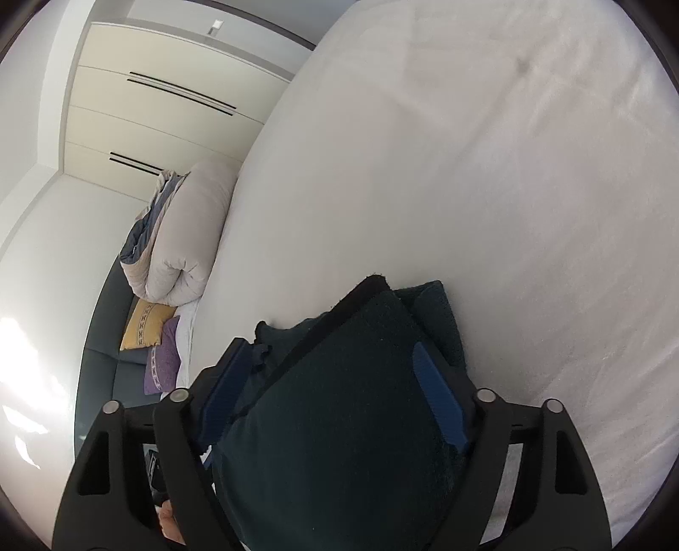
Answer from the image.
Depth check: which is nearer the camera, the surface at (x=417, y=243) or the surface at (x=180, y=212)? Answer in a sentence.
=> The surface at (x=417, y=243) is nearer the lens.
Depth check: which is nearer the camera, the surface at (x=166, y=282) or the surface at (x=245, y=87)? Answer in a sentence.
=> The surface at (x=166, y=282) is nearer the lens.
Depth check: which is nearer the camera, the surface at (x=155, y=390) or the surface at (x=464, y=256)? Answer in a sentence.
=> The surface at (x=464, y=256) is nearer the lens.
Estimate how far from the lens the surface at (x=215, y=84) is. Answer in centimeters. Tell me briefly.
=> Around 145.4 cm.
